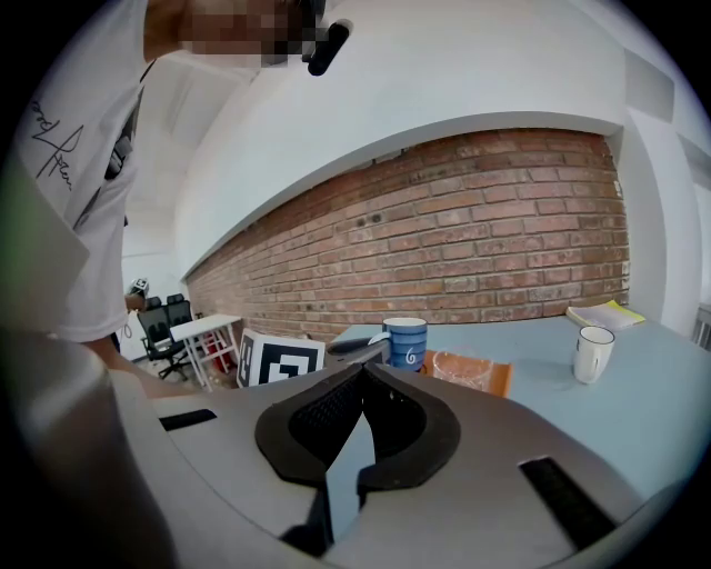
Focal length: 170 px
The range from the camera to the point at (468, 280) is twenty-one inches.
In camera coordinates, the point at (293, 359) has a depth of five inches.
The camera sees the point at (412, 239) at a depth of twenty-three inches.
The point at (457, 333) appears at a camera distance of twenty inches.
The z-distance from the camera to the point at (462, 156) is eighteen inches.
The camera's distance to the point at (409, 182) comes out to twenty-two inches.
